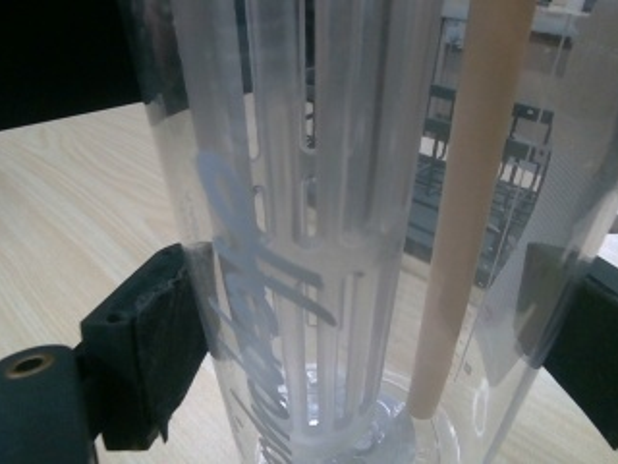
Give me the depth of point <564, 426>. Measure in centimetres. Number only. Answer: 19.7
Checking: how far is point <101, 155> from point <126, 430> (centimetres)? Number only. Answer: 42.6
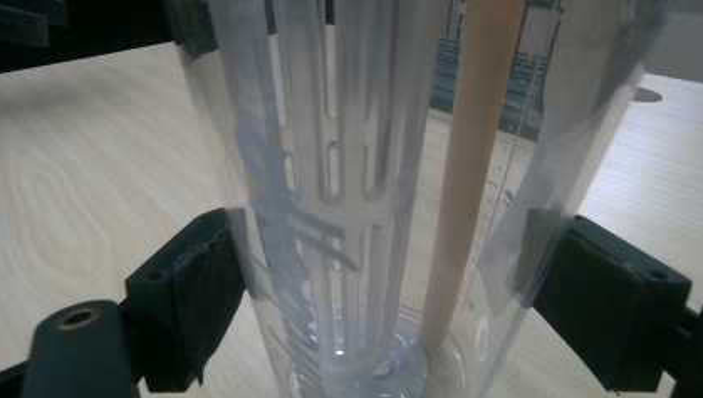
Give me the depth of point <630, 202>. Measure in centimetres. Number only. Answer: 22.4
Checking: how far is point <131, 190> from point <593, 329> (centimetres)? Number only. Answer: 25.0
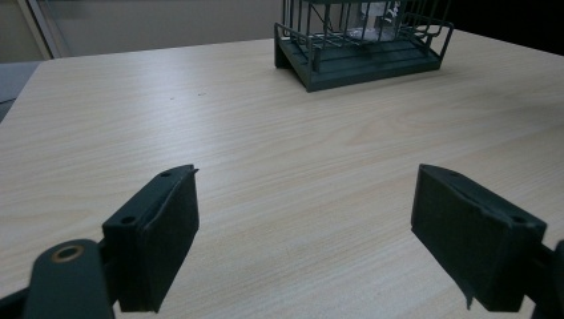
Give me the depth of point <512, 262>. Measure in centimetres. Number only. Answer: 6.1
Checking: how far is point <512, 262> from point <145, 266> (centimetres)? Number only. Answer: 8.0
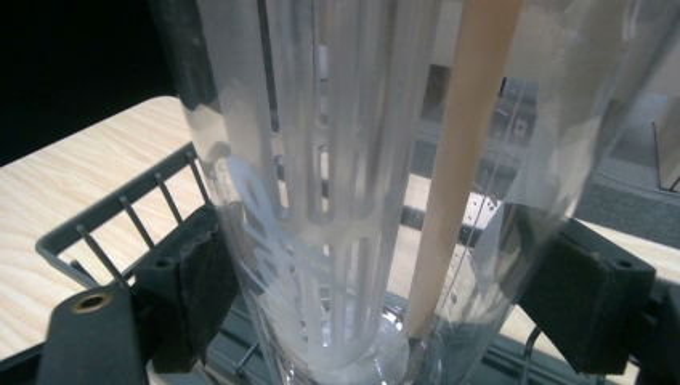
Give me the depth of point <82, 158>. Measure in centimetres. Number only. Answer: 37.2
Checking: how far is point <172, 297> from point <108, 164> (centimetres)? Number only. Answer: 36.6
